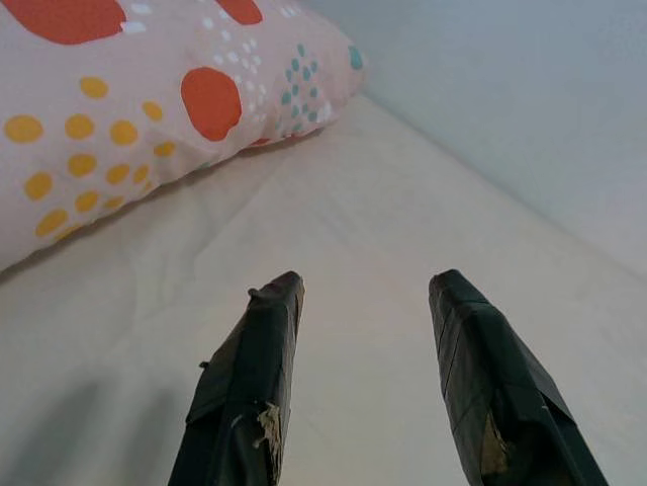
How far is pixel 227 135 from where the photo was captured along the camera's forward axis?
0.329 meters

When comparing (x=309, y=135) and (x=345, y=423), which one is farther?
(x=309, y=135)

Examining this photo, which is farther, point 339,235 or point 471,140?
point 471,140

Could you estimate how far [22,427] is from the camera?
0.180 metres

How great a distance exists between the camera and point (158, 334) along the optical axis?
0.239 m

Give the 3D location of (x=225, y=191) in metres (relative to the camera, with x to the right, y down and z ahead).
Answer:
(-0.090, -0.043, 0.376)

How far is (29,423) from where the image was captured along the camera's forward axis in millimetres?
181

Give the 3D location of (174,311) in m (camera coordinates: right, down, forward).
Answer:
(-0.093, 0.045, 0.256)

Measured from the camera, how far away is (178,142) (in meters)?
0.277

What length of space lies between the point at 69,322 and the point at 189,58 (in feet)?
0.617

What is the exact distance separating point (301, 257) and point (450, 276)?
0.259 metres

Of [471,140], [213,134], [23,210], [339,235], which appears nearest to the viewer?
[23,210]

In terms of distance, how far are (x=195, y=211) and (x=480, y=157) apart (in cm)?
68.5

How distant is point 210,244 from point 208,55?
5.54 inches

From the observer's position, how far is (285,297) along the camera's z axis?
90mm

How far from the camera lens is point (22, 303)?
0.718 ft

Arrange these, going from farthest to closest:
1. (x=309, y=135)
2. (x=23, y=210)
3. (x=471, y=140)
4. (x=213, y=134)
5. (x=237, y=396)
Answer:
(x=471, y=140) → (x=309, y=135) → (x=213, y=134) → (x=23, y=210) → (x=237, y=396)

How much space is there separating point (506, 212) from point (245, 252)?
56.2cm

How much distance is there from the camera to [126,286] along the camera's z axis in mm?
255

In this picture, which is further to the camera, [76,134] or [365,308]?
[365,308]

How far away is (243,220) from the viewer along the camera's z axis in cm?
35.7

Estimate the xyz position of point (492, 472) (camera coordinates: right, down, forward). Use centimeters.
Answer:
(3.0, 4.1, 7.1)

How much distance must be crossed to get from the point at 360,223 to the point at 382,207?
0.216ft
